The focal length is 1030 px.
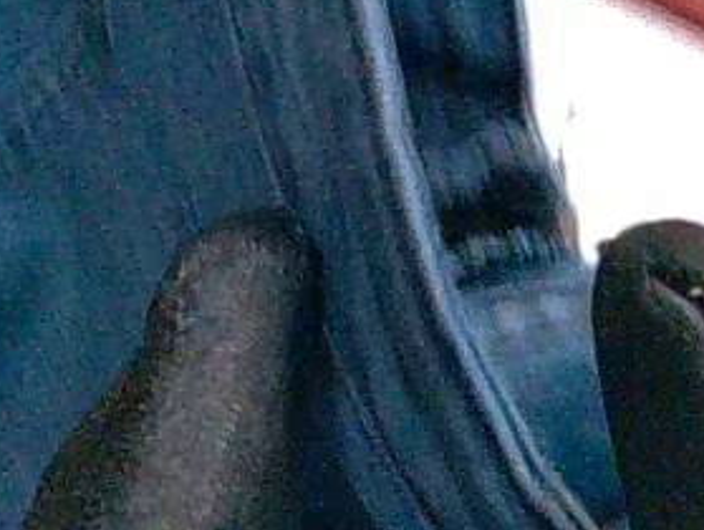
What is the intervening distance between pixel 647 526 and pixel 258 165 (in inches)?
2.03

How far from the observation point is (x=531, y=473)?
0.297 feet

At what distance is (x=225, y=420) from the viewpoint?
69 mm

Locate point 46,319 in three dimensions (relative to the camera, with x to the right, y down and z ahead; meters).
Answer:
(-0.039, 0.007, 0.134)

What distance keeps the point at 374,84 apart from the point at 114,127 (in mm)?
49

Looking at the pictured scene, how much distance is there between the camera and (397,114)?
0.290 ft

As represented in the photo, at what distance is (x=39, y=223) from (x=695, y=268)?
0.086 metres

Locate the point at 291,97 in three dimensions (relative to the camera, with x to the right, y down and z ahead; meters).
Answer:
(-0.006, -0.016, 0.098)

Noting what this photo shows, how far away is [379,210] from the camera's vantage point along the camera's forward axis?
0.299 feet

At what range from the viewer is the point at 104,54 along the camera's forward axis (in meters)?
0.123

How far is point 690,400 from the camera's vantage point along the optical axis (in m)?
0.074

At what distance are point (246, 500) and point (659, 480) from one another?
3.4cm

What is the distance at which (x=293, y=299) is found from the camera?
85mm

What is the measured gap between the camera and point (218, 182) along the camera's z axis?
0.114 meters

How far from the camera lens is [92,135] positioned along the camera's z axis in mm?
127

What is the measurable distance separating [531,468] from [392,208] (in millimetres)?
26

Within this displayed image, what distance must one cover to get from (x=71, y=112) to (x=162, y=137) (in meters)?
0.016

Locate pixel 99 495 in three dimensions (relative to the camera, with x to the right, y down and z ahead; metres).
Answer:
(-0.015, 0.014, 0.064)
